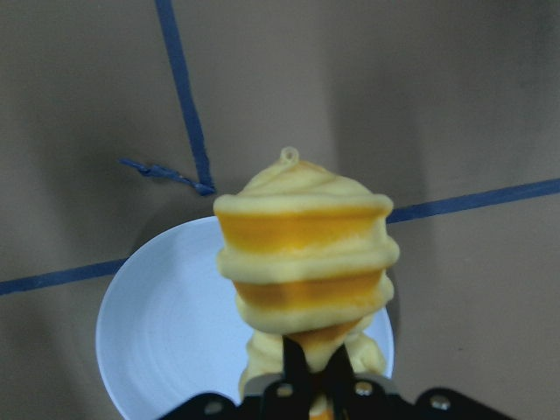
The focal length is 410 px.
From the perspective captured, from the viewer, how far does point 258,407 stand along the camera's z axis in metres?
0.112

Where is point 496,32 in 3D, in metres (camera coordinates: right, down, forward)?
(0.130, -0.107, 0.245)

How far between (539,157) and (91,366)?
35.3cm

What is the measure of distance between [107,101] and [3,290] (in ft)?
0.540

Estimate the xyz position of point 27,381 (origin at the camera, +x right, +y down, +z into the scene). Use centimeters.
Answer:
(-20.0, 13.5, 31.8)

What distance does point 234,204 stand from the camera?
0.424 feet

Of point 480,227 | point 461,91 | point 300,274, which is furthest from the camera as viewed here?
point 480,227

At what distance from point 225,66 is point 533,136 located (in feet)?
0.658

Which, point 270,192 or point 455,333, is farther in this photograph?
point 455,333

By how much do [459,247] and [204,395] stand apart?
22.3cm

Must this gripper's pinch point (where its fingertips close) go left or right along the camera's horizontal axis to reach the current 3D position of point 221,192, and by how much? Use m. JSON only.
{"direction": "left", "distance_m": 0.052}

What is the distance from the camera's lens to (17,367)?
315 millimetres

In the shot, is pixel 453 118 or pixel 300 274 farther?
pixel 453 118

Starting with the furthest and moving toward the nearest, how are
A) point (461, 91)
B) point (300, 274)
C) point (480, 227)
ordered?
point (480, 227) → point (461, 91) → point (300, 274)

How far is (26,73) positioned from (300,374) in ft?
0.847

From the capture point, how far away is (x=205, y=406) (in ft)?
0.342

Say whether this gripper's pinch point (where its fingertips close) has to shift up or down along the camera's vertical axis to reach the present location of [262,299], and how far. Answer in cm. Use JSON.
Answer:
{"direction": "up", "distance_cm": 2.9}

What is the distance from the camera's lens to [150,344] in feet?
0.983

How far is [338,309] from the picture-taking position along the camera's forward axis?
0.430ft

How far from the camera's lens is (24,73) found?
10.27 inches

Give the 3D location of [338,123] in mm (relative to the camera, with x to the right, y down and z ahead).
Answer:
(36, -55, 261)

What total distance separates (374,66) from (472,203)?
111 millimetres

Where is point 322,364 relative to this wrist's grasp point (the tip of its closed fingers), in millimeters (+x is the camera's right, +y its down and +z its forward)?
(2, -6, -24)

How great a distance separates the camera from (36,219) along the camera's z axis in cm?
28.5

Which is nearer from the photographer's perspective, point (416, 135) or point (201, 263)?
point (416, 135)

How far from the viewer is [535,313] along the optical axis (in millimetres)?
288

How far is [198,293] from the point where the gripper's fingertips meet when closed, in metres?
0.149
